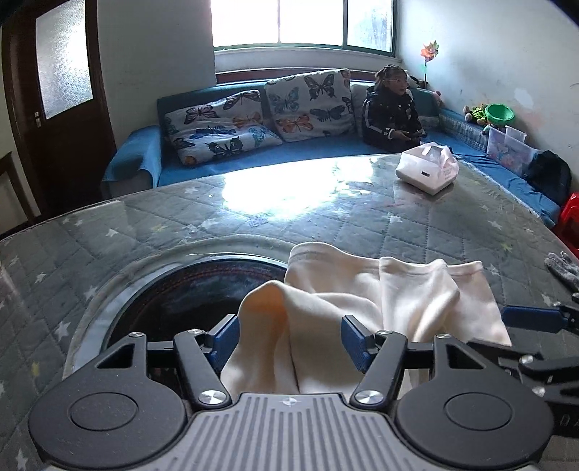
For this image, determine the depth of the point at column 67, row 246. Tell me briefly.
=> I'd say 0.3 metres.
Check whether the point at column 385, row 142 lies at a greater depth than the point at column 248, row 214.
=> yes
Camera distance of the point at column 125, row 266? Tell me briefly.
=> Estimated at 0.3 metres.
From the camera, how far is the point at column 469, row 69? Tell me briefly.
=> It's 1.5 metres away.
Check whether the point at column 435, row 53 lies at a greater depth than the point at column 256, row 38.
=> no
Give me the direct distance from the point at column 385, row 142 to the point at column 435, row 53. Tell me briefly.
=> They're about 1.4 metres apart.
